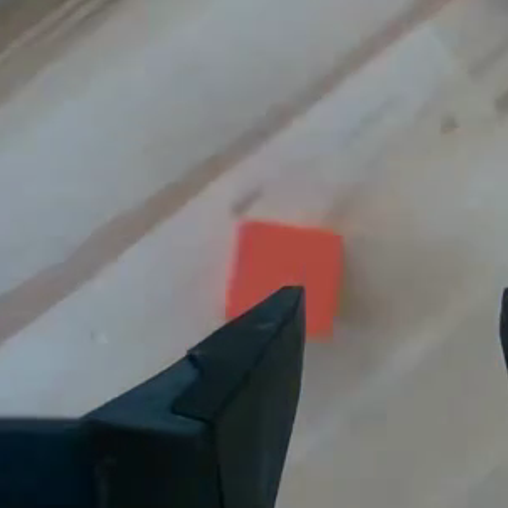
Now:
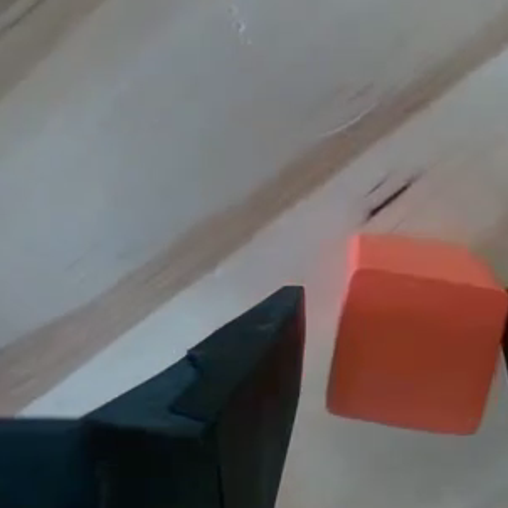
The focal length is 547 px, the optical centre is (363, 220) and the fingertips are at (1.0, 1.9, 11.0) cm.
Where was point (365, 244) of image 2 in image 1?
[246, 230]
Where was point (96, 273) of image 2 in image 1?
[29, 261]
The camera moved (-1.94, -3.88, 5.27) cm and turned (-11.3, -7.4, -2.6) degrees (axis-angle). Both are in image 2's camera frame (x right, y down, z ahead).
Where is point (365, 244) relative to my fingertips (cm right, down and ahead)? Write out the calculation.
Match in image 1: (246, 230)
Lens distortion: small
Corrected for the turn = (246, 230) rotated by (11.3, 7.4, 2.6) degrees = (319, 118)
Shift in y = 118 − 244 = -126 px
Pixels from centre = 118 − 220 = -102 px
Depth = (focal length × move down − pixels from centre × move ahead) ÷ shift = (547 × (-3.88) − (-102) × 5.27) ÷ (-126) = (-2122.36 − (-537.54)) ÷ (-126) = -1584.82 ÷ (-126) = 12.6 cm
Right of the camera = (x − centre x) × depth ÷ focal length = (365 − 363) × 12.6 ÷ 547 = 0.0 cm
Down from the camera = (y − centre y) × depth ÷ focal length = (244 − 220) × 12.6 ÷ 547 = 0.6 cm
Offset = (right, down, depth) − fingertips = (0.0, 0.6, 12.6) − (1.0, 1.9, 11.0) = (-1.0, -1.3, 1.6) cm
Between the fingers? no
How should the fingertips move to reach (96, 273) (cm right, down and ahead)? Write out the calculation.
Match in image 1: (29, 261)
Lens distortion: small
Corrected for the turn = (29, 261) rotated by (11.3, 7.4, 2.6) degrees = (119, 141)
Shift in y = 141 − 273 = -132 px
Pixels from centre = 141 − 220 = -79 px
Depth = (focal length × move down − pixels from centre × move ahead) ÷ shift = (547 × (-3.88) − (-79) × 5.27) ÷ (-132) = (-2122.36 − (-416.33)) ÷ (-132) = -1706.03 ÷ (-132) = 12.9 cm
Right of the camera = (x − centre x) × depth ÷ focal length = (96 − 363) × 12.9 ÷ 547 = -6.3 cm
Down from the camera = (y − centre y) × depth ÷ focal length = (273 − 220) × 12.9 ÷ 547 = 1.2 cm
Offset = (right, down, depth) − fingertips = (-6.3, 1.2, 12.9) − (1.0, 1.9, 11.0) = (-7.3, -0.7, 1.9) cm
Between the fingers? no
